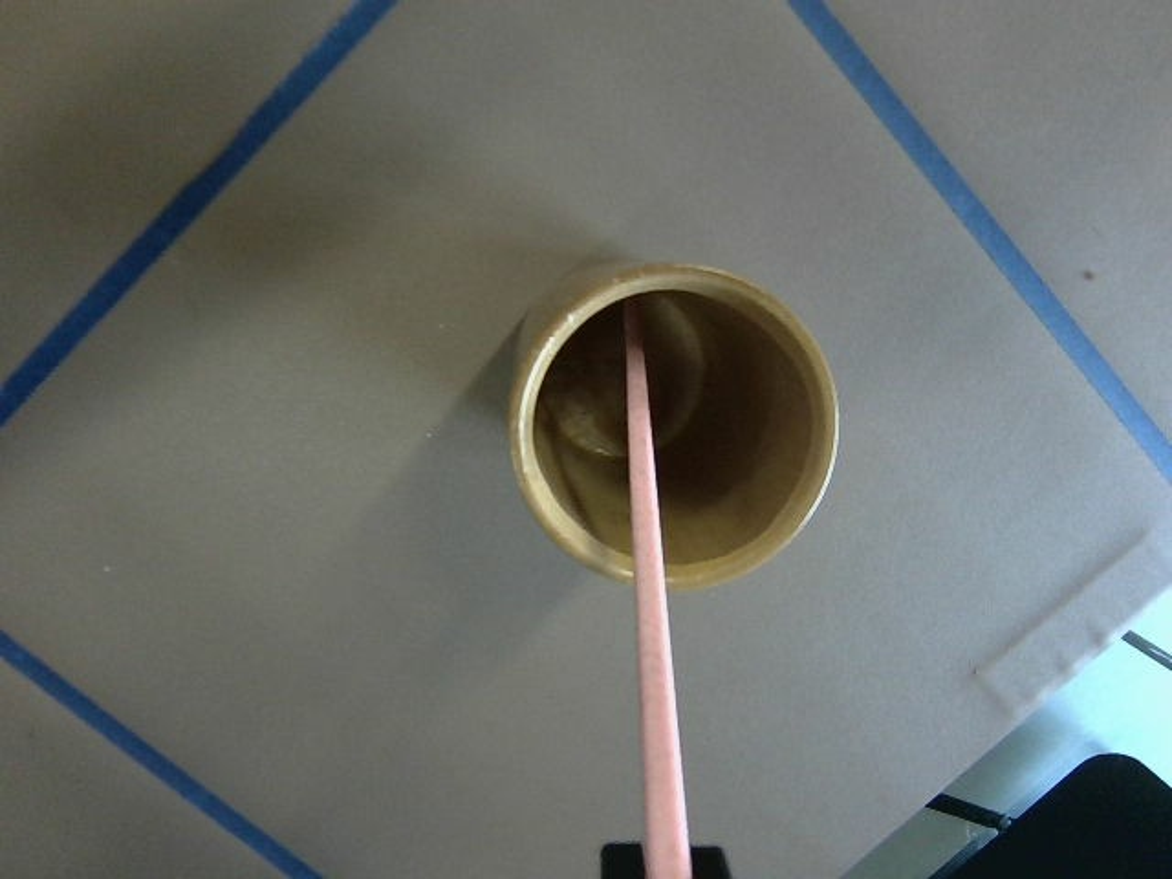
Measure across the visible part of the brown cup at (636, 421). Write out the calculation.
Real size ≈ 8.8 cm
Opposite edges: (508, 409), (836, 442)
Apparent size = √((836 − 508)² + (442 − 409)²) = 330 px
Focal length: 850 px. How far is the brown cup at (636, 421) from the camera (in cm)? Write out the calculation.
Distance = focal length × real size / apparent size = 850 × 8.8 / 330 = 22.7 cm
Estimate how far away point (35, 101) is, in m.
0.298
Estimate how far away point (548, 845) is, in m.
0.381
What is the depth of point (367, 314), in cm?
32.4
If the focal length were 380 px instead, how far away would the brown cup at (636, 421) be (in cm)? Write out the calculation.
Distance = focal length × real size / apparent size = 380 × 8.8 / 330 = 10.1 cm
